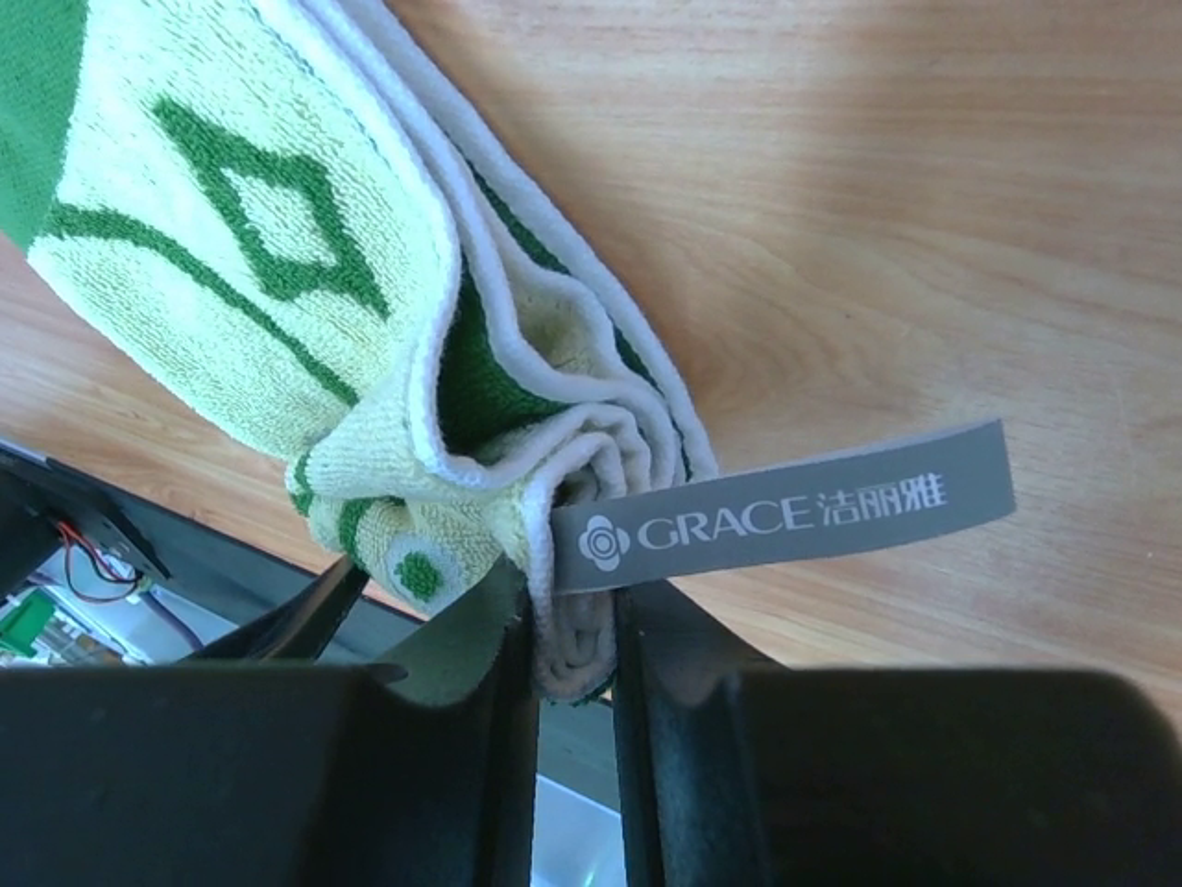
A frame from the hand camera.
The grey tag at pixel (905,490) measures 1.2 centimeters across.
